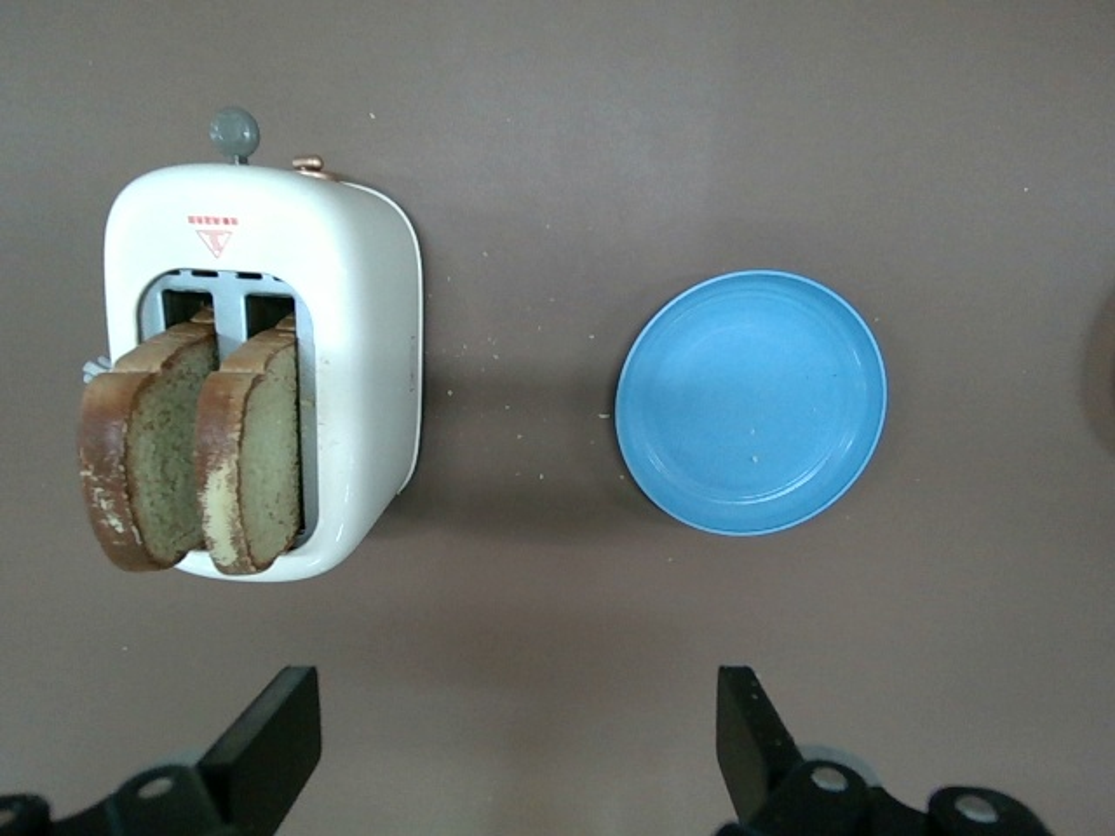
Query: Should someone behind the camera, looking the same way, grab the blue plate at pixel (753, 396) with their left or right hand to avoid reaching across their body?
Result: right
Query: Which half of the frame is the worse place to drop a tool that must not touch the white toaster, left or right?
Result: left
